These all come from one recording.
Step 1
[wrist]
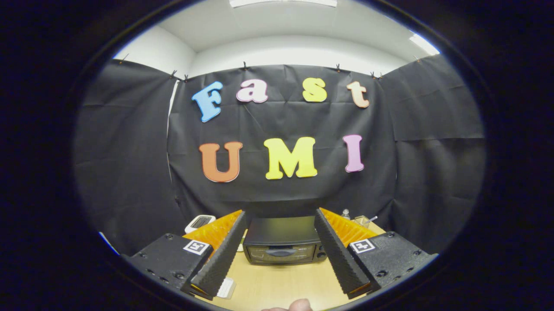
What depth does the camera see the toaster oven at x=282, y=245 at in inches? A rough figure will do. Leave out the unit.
16
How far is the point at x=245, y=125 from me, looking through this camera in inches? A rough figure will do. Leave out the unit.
38
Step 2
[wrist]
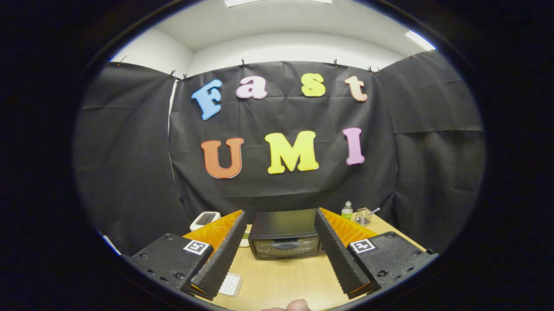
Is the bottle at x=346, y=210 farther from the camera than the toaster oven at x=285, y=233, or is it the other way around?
bottle
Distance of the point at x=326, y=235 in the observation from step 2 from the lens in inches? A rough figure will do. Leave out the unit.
4
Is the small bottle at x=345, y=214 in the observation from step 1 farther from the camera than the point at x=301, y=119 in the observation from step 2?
nope
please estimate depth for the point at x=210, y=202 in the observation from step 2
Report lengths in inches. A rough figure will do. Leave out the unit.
35
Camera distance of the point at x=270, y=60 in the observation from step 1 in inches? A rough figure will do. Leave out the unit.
39
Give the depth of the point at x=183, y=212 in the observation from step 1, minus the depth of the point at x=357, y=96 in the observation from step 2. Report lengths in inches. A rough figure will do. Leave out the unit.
-6
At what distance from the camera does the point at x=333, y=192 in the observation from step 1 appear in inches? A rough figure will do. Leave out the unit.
37
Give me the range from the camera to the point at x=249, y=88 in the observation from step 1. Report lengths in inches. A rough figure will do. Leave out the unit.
38
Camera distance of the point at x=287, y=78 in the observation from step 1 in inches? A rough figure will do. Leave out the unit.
39
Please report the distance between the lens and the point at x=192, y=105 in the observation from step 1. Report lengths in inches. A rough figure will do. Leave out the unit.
36
